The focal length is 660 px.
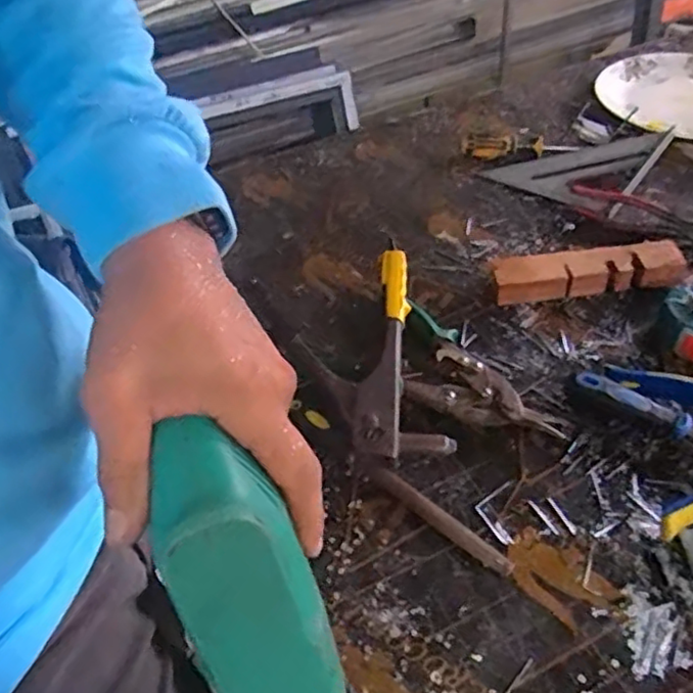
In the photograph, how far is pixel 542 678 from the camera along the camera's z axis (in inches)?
17.50

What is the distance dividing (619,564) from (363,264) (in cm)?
41.0

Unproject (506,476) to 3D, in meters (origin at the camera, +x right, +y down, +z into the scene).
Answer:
(0.134, 0.109, 0.555)

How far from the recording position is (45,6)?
0.33 meters

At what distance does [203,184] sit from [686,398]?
1.519ft

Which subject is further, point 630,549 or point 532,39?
point 532,39

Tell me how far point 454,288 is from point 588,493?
10.53 inches

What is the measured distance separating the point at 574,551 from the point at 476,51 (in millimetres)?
1610

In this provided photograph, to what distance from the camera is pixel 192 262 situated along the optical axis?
0.31m

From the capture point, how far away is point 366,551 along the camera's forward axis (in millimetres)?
515

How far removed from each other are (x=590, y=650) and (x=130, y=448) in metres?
0.35

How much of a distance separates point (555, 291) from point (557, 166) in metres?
0.25

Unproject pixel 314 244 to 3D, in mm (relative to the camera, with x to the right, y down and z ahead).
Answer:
(-39, -124, 806)

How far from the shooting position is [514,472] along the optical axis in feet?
1.83

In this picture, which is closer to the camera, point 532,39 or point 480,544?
point 480,544

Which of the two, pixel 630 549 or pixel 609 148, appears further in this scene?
pixel 609 148

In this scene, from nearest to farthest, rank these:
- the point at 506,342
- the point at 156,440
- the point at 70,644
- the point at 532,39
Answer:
the point at 156,440 < the point at 70,644 < the point at 506,342 < the point at 532,39

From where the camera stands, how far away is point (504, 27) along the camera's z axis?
5.906 ft

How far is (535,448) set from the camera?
569mm

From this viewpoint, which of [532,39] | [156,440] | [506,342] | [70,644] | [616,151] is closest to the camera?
[156,440]

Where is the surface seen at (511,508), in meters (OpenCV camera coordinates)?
(0.133, 0.130, 0.532)

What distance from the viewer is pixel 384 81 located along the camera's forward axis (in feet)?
5.79

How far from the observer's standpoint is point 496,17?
178.0cm
